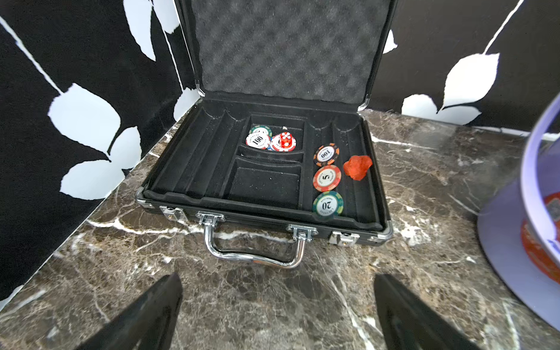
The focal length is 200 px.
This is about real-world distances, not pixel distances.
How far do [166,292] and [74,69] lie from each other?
0.320 meters

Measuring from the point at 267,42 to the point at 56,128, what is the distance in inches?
11.82

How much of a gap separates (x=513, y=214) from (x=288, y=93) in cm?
30.9

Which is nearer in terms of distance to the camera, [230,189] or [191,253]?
[191,253]

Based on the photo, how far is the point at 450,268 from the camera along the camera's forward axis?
0.750ft

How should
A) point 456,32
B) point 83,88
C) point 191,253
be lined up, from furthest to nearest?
point 456,32
point 83,88
point 191,253

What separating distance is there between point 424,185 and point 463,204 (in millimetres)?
49

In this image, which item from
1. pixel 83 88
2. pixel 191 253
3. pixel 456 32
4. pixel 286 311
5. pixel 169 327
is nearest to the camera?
pixel 169 327

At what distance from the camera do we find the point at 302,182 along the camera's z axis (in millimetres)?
262

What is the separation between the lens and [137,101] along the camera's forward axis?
0.339m

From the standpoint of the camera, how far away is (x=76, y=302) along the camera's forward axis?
198mm

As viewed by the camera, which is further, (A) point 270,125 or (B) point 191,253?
(A) point 270,125

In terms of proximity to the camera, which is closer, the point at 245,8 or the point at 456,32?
the point at 245,8

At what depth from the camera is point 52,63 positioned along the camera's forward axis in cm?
22.5

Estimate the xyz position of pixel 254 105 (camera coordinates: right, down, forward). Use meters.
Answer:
(-0.044, -0.111, 0.337)

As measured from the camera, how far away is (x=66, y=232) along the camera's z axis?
10.53 inches

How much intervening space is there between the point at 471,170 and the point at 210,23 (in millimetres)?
456

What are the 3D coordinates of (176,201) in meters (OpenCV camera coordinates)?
(-0.119, 0.028, 0.229)

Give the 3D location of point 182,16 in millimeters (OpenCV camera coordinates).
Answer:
(-149, -226, 295)

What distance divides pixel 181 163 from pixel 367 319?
0.276 metres

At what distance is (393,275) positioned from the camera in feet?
0.731

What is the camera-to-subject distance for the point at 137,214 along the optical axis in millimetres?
256

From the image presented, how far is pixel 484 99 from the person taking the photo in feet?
1.234
